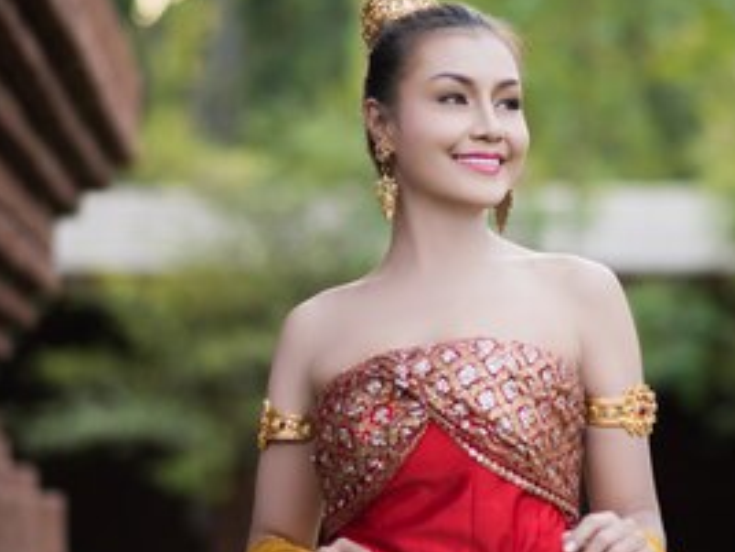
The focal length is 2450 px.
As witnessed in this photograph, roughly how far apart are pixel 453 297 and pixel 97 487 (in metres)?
15.8

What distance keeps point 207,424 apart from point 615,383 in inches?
497

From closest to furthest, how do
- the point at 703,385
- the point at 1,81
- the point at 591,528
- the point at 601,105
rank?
the point at 591,528 < the point at 1,81 < the point at 601,105 < the point at 703,385

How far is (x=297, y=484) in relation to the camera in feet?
10.1

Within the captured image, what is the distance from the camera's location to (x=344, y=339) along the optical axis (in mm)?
2984

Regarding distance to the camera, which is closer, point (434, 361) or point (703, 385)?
point (434, 361)

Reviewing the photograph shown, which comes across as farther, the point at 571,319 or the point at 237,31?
the point at 237,31

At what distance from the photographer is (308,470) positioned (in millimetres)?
3071

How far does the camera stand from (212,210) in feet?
51.8

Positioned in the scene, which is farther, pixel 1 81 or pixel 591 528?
pixel 1 81

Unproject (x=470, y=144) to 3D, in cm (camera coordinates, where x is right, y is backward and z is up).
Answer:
(13, -300, 16)

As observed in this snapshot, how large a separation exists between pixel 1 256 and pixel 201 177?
10.5 metres

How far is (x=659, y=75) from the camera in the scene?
1631 centimetres

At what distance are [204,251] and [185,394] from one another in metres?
0.95

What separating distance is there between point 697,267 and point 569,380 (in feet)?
42.7

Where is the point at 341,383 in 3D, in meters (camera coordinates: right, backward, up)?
(-0.03, -2.94, -0.13)

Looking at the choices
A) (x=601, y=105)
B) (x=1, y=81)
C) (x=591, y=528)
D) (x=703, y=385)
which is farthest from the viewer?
(x=703, y=385)

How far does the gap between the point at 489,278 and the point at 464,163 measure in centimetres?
15

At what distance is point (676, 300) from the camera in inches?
609

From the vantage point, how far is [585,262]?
9.86 feet

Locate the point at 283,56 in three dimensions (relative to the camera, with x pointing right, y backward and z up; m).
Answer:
(-0.77, -22.74, 2.03)

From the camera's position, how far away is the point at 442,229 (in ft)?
9.93

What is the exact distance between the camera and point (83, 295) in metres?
16.4
